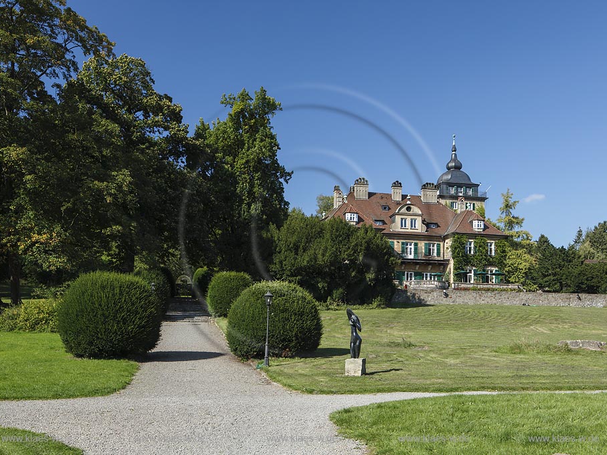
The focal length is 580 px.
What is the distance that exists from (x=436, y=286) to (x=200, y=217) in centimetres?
2841

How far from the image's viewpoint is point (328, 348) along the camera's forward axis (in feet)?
68.2

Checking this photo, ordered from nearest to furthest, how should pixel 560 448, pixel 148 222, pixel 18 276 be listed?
1. pixel 560 448
2. pixel 18 276
3. pixel 148 222

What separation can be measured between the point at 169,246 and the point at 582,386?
109ft

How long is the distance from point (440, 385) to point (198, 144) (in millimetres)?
30289

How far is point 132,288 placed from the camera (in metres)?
16.5

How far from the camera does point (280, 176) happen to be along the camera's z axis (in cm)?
4653

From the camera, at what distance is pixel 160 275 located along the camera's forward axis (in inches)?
1483

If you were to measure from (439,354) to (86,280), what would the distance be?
11964mm

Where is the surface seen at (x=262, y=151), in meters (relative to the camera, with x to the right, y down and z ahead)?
(-3.13, -5.85, 44.29)

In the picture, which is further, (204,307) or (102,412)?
(204,307)

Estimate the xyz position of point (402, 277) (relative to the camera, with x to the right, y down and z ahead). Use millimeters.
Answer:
(11382, 5767, 66355)

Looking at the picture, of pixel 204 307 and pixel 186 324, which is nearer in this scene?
pixel 186 324

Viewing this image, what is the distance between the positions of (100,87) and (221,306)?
16.0 metres

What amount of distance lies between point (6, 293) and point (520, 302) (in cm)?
4898

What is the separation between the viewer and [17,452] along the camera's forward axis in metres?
7.12

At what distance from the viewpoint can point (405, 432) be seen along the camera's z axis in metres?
8.40

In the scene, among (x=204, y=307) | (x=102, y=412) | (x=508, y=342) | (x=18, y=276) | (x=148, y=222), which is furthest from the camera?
(x=204, y=307)

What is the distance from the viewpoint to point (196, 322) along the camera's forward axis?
101ft

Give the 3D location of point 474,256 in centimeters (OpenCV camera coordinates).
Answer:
(1960, 328, 6578)

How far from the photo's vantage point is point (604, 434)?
813 cm

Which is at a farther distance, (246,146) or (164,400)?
(246,146)

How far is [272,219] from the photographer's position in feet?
155
